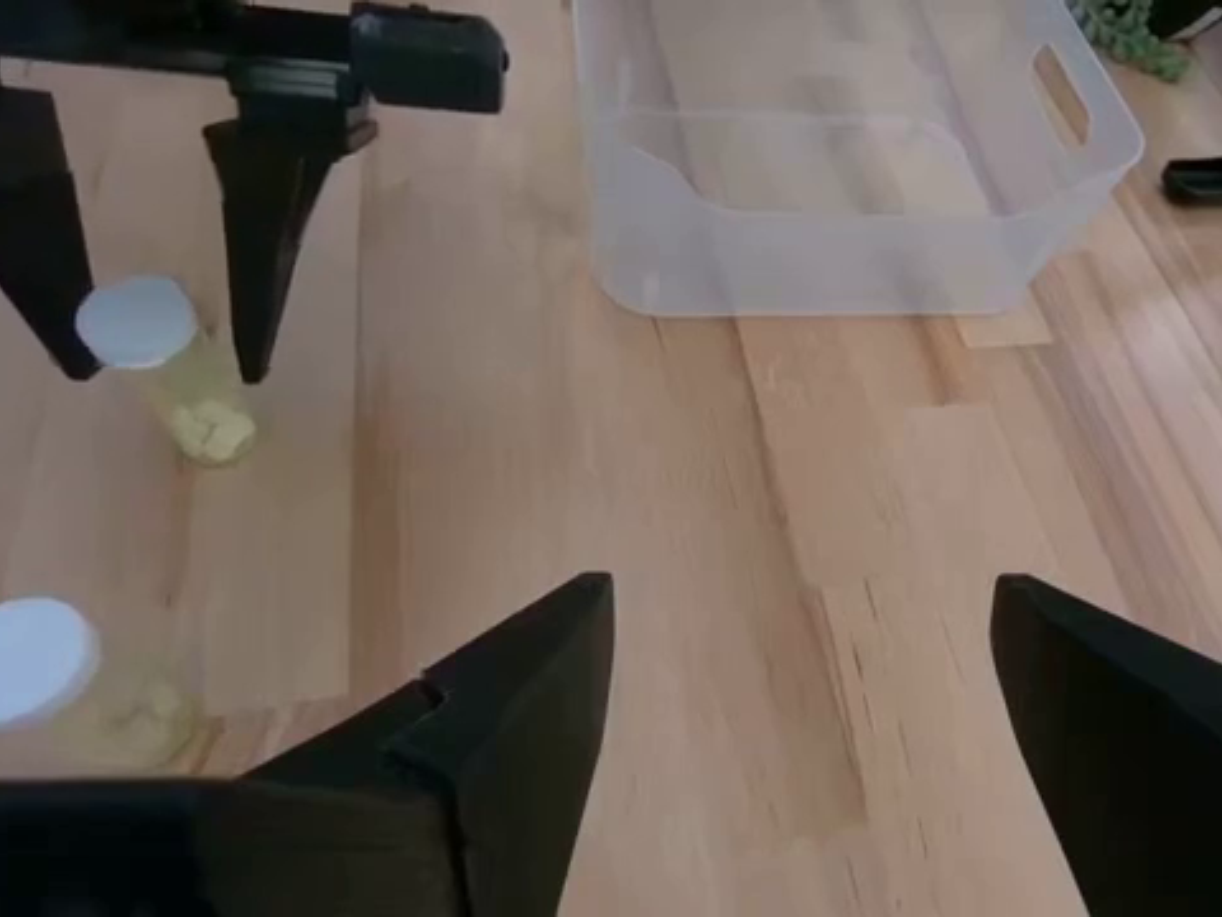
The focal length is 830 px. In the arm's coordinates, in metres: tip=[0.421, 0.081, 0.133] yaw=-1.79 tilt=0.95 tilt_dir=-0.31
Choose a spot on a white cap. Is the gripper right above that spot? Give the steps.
White cap: at (14, 671)
Going straight down, the gripper lands at: (706, 814)
Gap right in the picture ≈ -0.148 m
Gap up in the picture ≈ 0.011 m
Picture right, in the arm's axes = (cos(yaw), sin(yaw)) = (cos(-1.79), sin(-1.79)) = (-0.217, -0.976)
Picture up, in the arm's axes = (-sin(yaw), cos(yaw)) = (0.976, -0.217)
Move = gap right × picture right + gap up × picture up = -0.148 × (-0.217, -0.976) + 0.011 × (0.976, -0.217) = (0.043, 0.142) m
New position = tip + move = (0.421, 0.081) + (0.043, 0.142) = (0.464, 0.223) m
Length of the move = √(0.043² + 0.142²) = 0.148 m
Lined up (within 0.02 m)? 0.148 ≥ 0.02, so no
